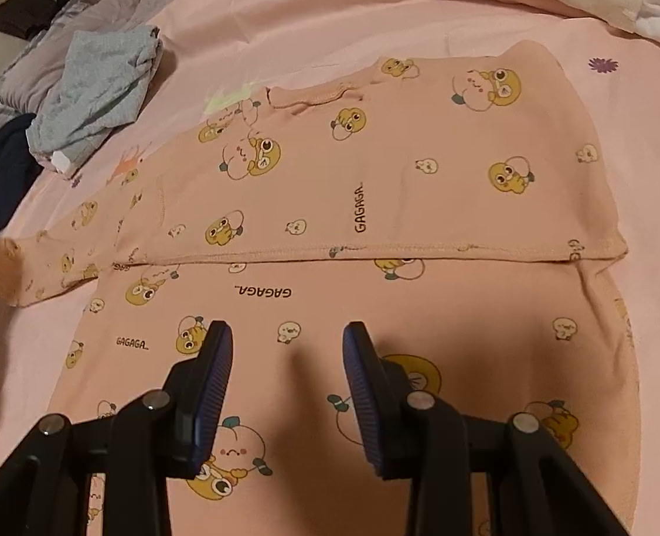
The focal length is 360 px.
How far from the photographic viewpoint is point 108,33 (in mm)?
417

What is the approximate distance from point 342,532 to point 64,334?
263 millimetres

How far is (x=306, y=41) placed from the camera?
0.331 m

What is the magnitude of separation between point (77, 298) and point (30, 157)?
0.395 metres

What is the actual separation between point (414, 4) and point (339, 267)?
312mm

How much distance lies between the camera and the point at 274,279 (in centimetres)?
19.4

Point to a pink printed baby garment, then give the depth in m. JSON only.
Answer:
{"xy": [345, 209], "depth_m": 0.200}

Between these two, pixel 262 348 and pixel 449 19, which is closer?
pixel 262 348

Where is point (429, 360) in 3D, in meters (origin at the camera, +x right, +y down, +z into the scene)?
(0.042, 0.039, 0.144)

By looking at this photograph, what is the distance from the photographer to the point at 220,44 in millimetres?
401

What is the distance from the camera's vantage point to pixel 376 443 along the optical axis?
0.076 meters

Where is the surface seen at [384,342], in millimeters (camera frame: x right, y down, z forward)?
(24, 33, 156)

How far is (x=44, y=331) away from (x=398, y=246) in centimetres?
31.6

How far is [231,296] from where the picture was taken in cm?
19.7

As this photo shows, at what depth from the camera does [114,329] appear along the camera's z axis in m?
0.218

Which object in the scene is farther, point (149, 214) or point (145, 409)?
point (149, 214)

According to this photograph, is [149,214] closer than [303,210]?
No

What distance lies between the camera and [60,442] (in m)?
0.055

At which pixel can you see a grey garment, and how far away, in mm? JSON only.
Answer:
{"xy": [100, 94], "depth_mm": 396}
